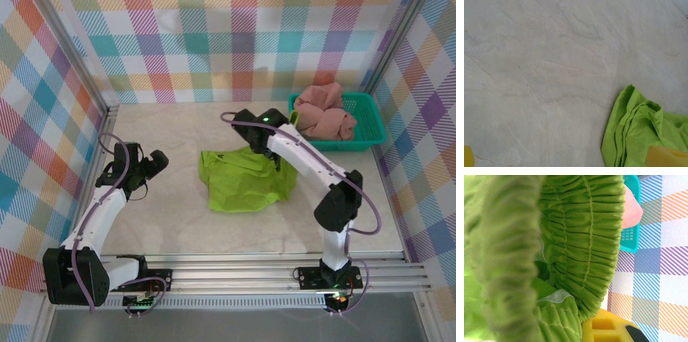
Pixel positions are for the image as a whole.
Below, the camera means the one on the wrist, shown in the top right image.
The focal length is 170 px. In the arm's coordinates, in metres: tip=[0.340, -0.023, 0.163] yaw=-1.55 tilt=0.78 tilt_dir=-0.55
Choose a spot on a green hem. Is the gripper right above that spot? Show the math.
Green hem: pixel (635, 129)
Where the gripper would land: (505, 136)
Offset right in the image ≈ 0.217 m
Offset up in the image ≈ 0.003 m
Image right, in the arm's axes = (cos(yaw), sin(yaw)) = (cos(-1.55), sin(-1.55)) = (0.021, -1.000)
Image up, in the arm's axes = (-sin(yaw), cos(yaw)) = (1.000, 0.021)
Move = offset right × image right + offset up × image up = 0.217 × (0.021, -1.000) + 0.003 × (1.000, 0.021) = (0.008, -0.217) m
Target = tip + move = (0.340, -0.023) + (0.008, -0.217) = (0.348, -0.240) m
Length of the move = √(0.008² + (-0.217)²) = 0.217 m
Lined up (within 0.02 m)? 0.217 ≥ 0.02, so no
